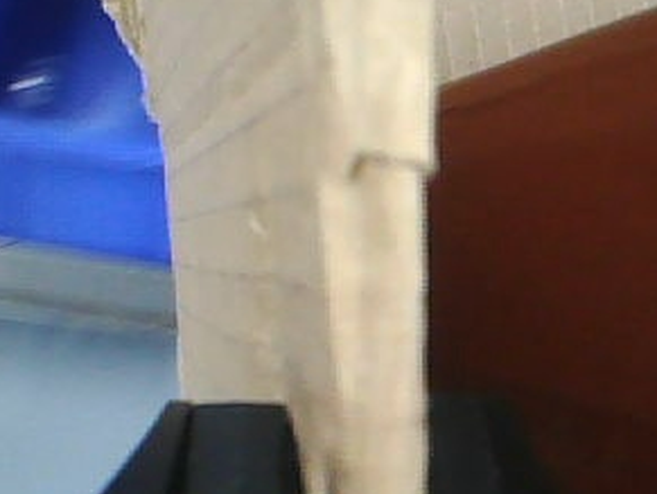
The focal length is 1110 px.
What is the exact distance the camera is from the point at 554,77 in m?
0.167

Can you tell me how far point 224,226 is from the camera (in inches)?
5.55

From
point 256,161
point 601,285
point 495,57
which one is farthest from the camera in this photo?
point 495,57

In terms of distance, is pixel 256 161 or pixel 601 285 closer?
pixel 256 161

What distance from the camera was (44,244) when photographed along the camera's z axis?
980 mm

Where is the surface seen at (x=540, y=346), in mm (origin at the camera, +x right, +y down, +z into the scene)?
(35, 16, 186)

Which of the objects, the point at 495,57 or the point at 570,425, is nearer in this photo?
the point at 570,425

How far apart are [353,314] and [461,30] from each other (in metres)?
0.203

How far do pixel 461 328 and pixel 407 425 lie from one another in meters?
0.149

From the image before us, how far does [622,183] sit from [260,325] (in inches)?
2.32

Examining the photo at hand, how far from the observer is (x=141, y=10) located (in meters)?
0.200

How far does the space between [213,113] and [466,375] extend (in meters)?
0.115

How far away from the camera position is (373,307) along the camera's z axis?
0.086 metres

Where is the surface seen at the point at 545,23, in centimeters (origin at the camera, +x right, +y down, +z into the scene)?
(5.6, -5.8, 28.5)

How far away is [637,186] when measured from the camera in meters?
0.146

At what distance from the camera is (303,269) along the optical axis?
0.096 meters

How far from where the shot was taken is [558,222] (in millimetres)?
171

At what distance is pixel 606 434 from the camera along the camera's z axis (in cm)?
16.8

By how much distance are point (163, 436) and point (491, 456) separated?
3.0cm

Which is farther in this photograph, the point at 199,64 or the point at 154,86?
the point at 154,86

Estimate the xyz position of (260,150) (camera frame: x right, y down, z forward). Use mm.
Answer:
(-7, -10, 112)

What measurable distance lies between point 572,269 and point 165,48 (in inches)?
2.87

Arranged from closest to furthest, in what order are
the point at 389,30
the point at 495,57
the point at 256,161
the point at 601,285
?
the point at 389,30, the point at 256,161, the point at 601,285, the point at 495,57
